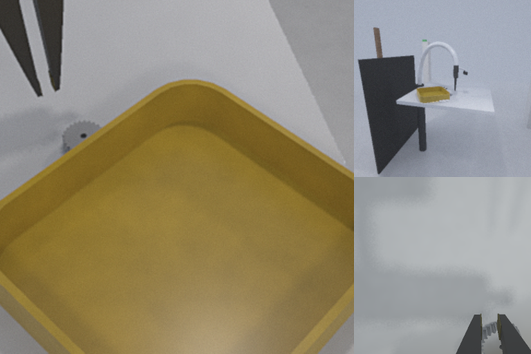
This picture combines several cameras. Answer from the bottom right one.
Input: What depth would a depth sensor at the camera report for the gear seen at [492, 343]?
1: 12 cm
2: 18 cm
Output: 2
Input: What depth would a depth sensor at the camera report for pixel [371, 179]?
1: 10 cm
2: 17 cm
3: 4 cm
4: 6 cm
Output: 2
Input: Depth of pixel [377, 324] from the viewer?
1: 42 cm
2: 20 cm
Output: 2
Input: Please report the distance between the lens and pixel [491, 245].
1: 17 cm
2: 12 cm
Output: 1
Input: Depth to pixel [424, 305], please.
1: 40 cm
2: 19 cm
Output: 2
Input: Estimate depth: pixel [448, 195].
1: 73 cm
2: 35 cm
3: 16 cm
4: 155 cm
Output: 3
